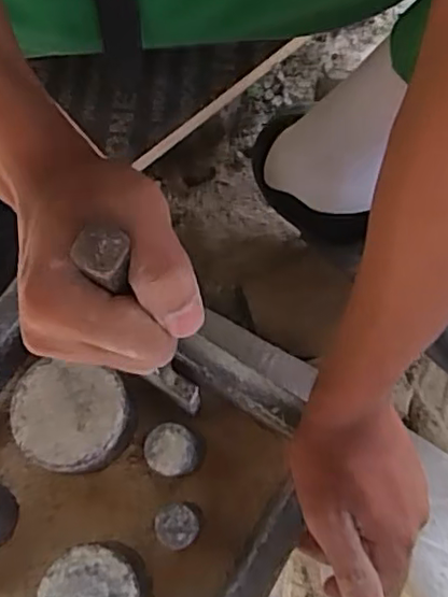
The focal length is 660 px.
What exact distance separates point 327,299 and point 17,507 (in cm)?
27.4

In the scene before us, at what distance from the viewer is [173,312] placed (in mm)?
244

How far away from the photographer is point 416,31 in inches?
12.61

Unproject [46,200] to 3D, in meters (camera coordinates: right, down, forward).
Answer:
(-0.072, -0.040, 0.259)

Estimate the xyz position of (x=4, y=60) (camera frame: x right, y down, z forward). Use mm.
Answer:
(-98, -106, 277)

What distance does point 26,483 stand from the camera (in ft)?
1.529

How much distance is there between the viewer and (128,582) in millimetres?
394

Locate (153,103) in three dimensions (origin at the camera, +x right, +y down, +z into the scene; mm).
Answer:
(-53, -147, 474)

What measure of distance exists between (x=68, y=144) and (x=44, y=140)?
0.010 m

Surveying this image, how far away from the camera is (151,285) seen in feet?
0.769

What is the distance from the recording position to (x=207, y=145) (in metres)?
0.604

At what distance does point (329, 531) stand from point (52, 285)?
216 mm

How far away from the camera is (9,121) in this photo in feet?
0.900

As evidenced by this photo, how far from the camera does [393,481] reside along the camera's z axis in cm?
37.7

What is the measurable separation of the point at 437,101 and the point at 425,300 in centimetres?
9.0

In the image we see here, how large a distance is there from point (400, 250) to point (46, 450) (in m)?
0.254

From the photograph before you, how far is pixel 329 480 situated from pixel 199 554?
125 mm

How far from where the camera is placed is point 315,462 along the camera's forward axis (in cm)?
38.2
